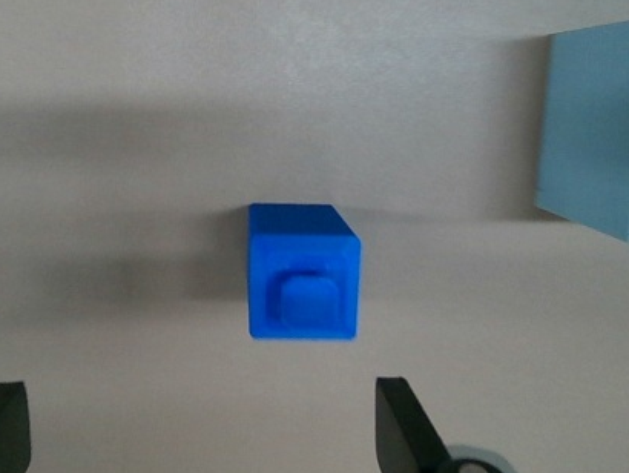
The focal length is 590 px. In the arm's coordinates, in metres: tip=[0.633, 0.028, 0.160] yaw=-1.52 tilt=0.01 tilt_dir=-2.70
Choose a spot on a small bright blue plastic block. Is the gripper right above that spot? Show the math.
Small bright blue plastic block: at (304, 252)
Going straight down, the gripper lands at: (226, 230)
Offset right in the image ≈ 0.035 m
Offset up in the image ≈ 0.007 m (as if seen from straight overhead; perspective puts the point's pixel below the landing spot)
Image right, in the arm's axes = (cos(yaw), sin(yaw)) = (cos(-1.52), sin(-1.52)) = (0.051, -0.999)
Image up, in the arm's axes = (-sin(yaw), cos(yaw)) = (0.999, 0.051)
Move = offset right × image right + offset up × image up = 0.035 × (0.051, -0.999) + 0.007 × (0.999, 0.051) = (0.009, -0.035) m
New position = tip + move = (0.633, 0.028) + (0.009, -0.035) = (0.642, -0.007) m
Distance to move = √(0.009² + (-0.035)²) = 0.036 m
Lined up (within 0.02 m)? 0.036 ≥ 0.02, so no
